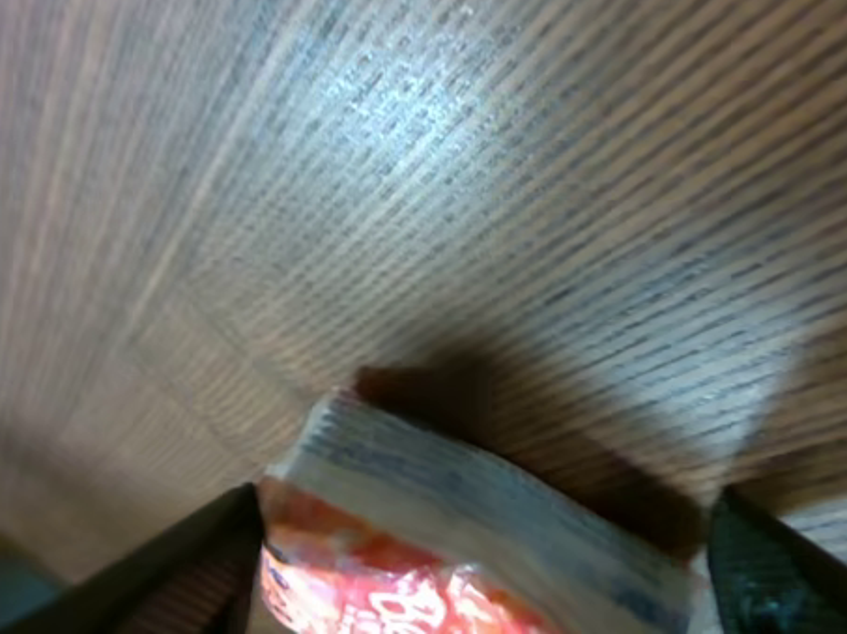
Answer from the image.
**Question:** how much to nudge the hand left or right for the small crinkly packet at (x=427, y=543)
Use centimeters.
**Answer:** 0.8 cm to the left

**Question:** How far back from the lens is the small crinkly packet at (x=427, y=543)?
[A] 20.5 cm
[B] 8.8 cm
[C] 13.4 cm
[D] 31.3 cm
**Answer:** B

